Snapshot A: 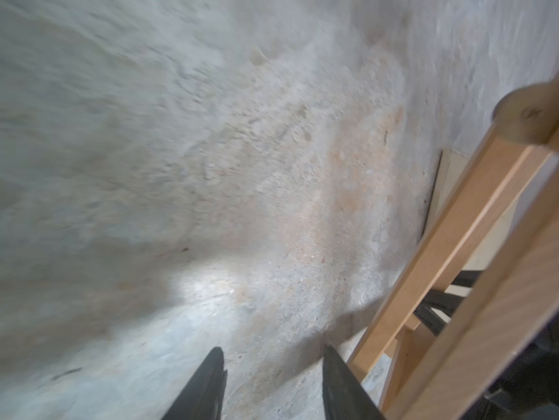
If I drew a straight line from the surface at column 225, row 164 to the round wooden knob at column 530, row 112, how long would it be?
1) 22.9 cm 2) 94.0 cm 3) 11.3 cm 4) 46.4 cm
3) 11.3 cm
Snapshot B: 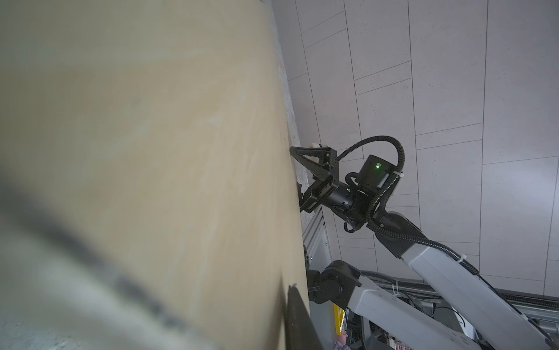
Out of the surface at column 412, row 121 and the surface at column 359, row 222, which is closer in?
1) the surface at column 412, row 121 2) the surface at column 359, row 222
2) the surface at column 359, row 222
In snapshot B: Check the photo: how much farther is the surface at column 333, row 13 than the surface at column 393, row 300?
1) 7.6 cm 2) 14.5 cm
2) 14.5 cm
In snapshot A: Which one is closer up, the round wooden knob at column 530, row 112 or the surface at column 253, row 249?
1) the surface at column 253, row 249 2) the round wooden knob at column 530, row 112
2) the round wooden knob at column 530, row 112
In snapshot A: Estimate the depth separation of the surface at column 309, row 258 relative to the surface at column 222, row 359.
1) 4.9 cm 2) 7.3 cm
2) 7.3 cm
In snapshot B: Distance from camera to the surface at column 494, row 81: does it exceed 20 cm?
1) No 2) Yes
2) Yes
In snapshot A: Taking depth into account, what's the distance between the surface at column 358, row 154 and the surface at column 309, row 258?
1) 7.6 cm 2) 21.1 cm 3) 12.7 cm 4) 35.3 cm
1) 7.6 cm
